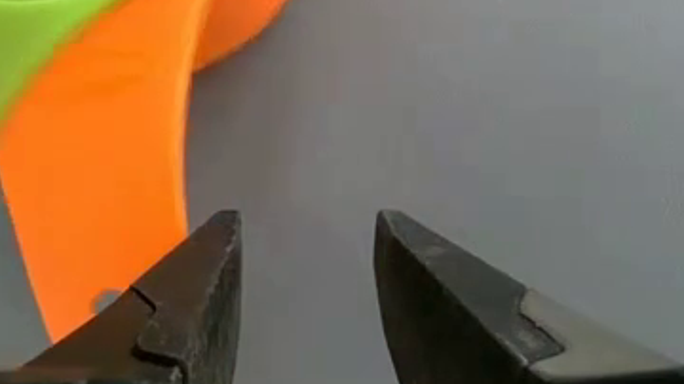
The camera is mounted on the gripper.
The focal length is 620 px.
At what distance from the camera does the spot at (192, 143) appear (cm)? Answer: Roughly 16.5 centimeters
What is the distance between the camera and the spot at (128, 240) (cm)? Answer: Roughly 10.9 centimeters
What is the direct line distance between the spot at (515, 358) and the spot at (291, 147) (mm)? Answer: Roughly 106 millimeters
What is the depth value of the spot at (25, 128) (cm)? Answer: Roughly 10.2 centimeters
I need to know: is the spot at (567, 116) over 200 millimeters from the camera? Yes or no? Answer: No
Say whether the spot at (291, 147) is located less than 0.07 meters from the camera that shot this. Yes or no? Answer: No
